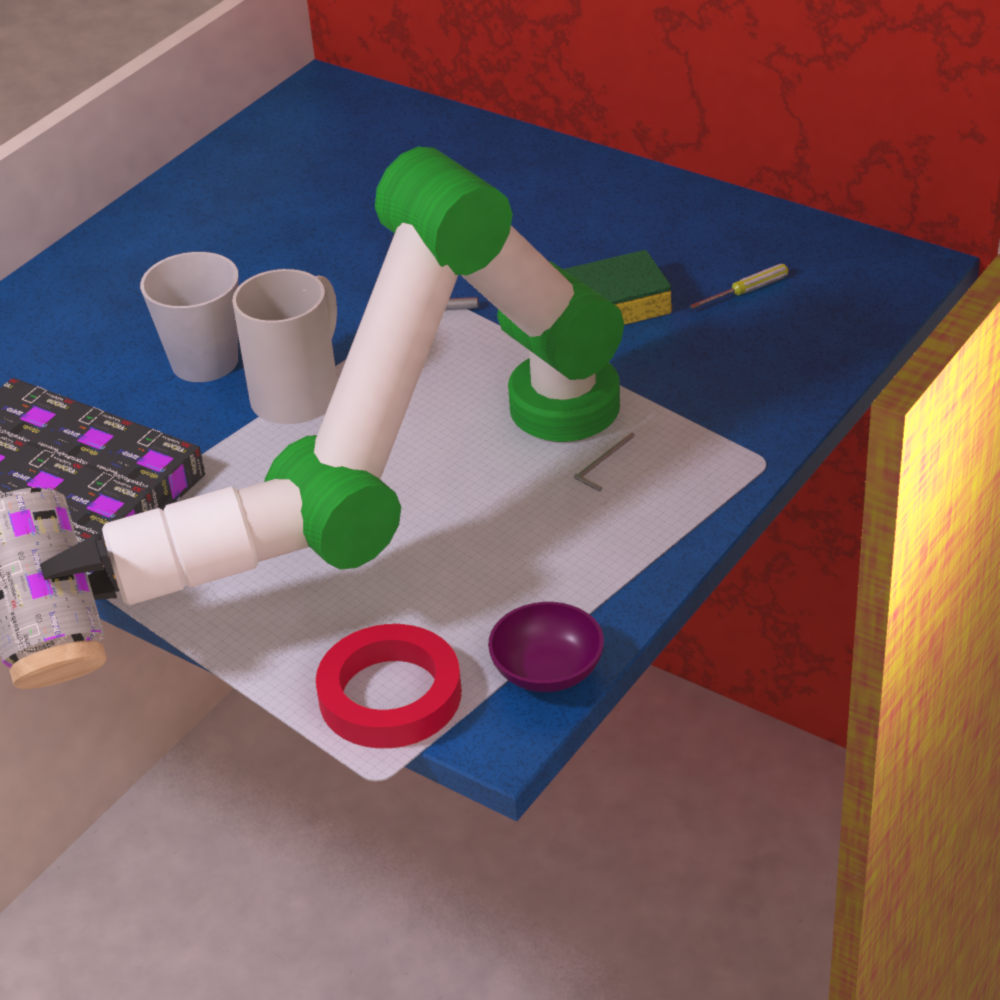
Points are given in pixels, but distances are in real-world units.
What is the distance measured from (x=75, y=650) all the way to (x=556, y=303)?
507mm

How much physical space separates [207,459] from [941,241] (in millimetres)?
759

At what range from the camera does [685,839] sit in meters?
2.506

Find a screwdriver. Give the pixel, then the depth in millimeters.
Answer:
[749,283], 2019 millimeters

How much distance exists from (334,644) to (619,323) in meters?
0.397

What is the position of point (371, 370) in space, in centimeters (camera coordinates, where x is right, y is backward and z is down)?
(-10.1, -164.0, -10.2)

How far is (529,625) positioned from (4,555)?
16.33 inches

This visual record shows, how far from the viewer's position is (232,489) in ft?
5.358

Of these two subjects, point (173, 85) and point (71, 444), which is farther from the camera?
point (173, 85)

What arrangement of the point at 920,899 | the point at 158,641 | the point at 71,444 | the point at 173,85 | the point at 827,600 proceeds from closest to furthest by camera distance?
the point at 920,899 < the point at 158,641 < the point at 71,444 < the point at 173,85 < the point at 827,600

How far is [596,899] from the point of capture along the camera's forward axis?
244.6 centimetres

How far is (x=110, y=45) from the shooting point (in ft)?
13.505

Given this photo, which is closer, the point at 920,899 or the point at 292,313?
the point at 920,899

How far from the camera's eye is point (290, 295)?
6.279ft

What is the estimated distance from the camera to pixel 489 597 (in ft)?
5.643

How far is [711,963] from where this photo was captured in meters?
2.367

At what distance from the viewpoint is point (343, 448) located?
1633 mm

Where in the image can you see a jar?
[38,607]

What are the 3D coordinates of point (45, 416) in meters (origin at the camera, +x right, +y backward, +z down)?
(-0.412, -1.886, -0.076)
